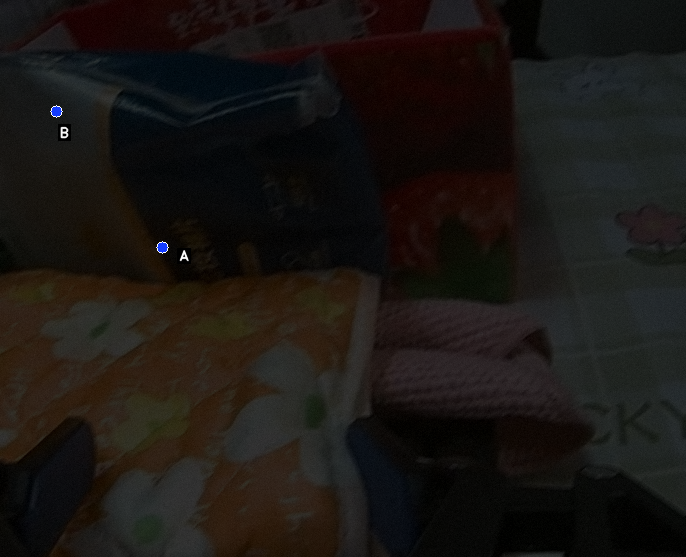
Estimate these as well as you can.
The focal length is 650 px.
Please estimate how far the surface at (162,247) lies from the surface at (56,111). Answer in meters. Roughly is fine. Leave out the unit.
0.06
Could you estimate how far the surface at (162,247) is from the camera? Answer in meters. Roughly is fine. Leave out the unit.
0.22
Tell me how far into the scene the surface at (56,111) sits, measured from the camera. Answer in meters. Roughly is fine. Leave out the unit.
0.20
